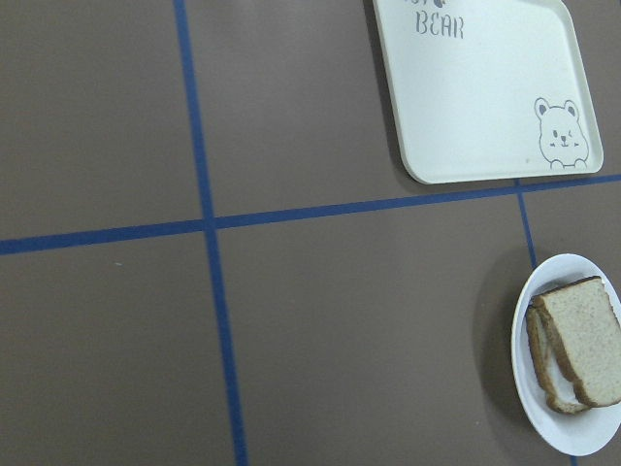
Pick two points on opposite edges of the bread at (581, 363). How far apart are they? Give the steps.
Physical size ≈ 13.3 cm
Opposite edges: (562, 287), (592, 407)
Size in the image = √((592 − 562)² + (407 − 287)²) = 124 px
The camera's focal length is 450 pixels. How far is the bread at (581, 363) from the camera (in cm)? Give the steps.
Depth = focal length × physical size ÷ size in the image = 450 × 13.3 ÷ 124 = 48.3 cm
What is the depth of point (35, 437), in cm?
29.5
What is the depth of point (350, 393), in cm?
41.2
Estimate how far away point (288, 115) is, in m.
0.425
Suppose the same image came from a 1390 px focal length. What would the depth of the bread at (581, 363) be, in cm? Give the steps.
Depth = focal length × physical size ÷ size in the image = 1390 × 13.3 ÷ 124 = 149.1 cm
